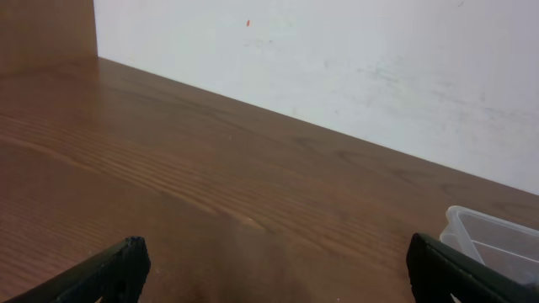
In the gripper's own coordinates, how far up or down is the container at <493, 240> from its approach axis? 13.6cm down
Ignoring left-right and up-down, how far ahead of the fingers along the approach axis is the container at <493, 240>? about 14.4cm
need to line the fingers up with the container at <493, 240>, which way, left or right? right
